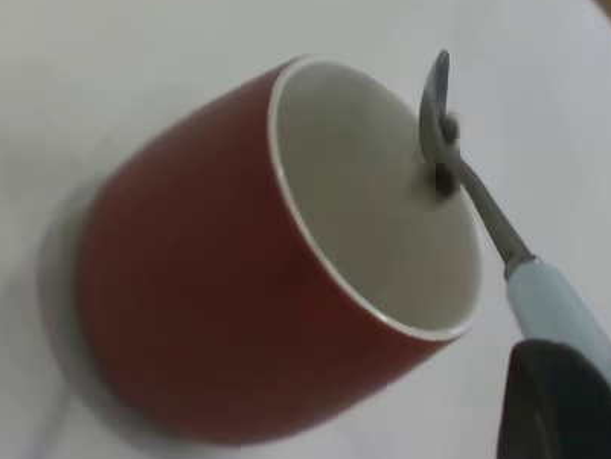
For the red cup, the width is 10.5 cm.
